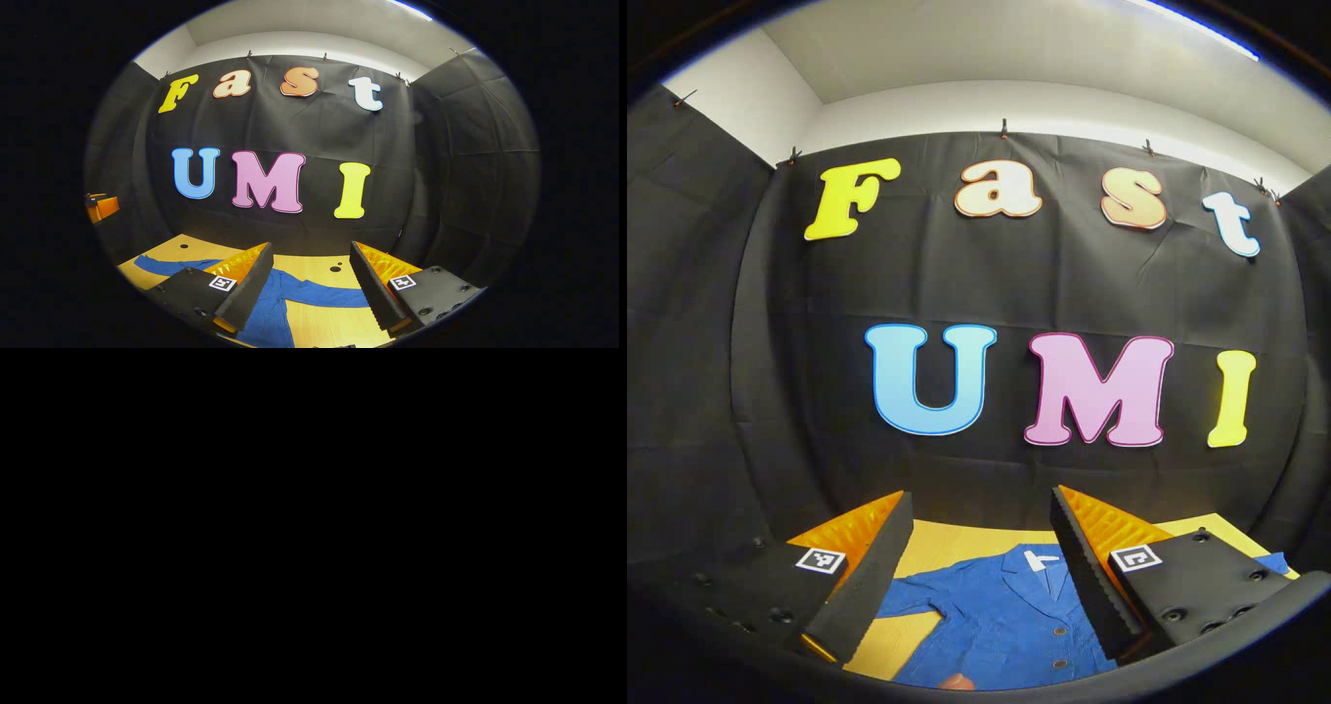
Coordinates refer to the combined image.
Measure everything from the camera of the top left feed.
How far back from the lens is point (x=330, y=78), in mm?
~727 millimeters
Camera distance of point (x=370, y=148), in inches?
~29.7 inches
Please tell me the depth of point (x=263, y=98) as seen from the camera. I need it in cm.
~66.1 centimeters
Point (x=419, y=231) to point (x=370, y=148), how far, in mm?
~629 millimeters
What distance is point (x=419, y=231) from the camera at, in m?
~0.682 meters
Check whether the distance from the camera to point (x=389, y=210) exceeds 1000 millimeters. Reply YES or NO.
NO
